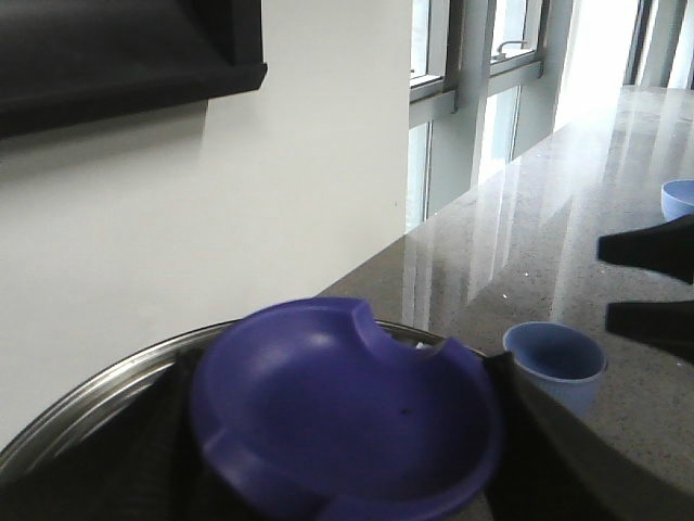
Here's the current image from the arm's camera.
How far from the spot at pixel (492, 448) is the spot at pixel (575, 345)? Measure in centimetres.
My estimate is 43.3 cm.
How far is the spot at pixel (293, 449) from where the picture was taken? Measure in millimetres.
I'd say 93 mm.
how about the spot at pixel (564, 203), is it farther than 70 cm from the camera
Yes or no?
Yes.
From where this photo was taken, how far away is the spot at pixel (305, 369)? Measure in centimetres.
Maybe 10.7 cm.
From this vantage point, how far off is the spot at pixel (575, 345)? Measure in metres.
Looks like 0.478 m.
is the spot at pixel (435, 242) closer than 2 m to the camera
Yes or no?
Yes.
